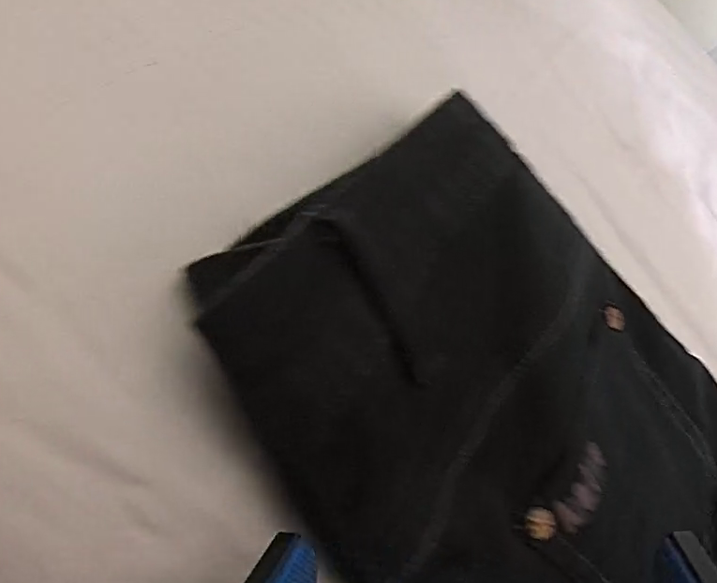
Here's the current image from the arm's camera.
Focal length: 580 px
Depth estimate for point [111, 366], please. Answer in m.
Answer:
Looks like 0.145 metres.
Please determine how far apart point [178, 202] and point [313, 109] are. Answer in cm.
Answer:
approx 8.8 centimetres
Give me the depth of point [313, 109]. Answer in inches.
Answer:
Maybe 9.8 inches.
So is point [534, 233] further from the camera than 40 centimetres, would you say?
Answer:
No
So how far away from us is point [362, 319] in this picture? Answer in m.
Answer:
Point [362, 319] sits about 0.155 metres away.
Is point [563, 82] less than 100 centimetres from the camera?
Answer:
Yes
